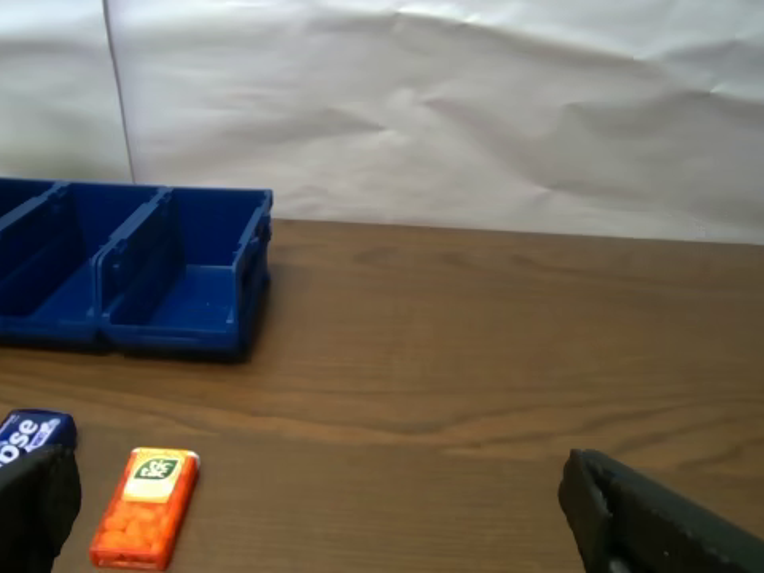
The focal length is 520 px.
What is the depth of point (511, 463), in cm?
31.2
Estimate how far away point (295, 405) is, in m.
0.35
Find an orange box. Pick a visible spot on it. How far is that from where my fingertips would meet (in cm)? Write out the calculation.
Where the fingertips would meet: at (326, 451), depth ≈ 9.9 cm
Orange box: at (134, 538), depth ≈ 25.1 cm
Ahead = object depth - fingertip depth = 25.1 - 9.9 = 15.2 cm
Right of the fingertips ≈ -9.3 cm
Down from the fingertips ≈ 8.9 cm
Distance = √(ahead² + right² + down²) = √(15.2² + (-9.3)² + 8.9²) = 19.9 cm
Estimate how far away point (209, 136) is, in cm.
57.7
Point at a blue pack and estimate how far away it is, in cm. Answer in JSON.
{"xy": [32, 428], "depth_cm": 29.6}
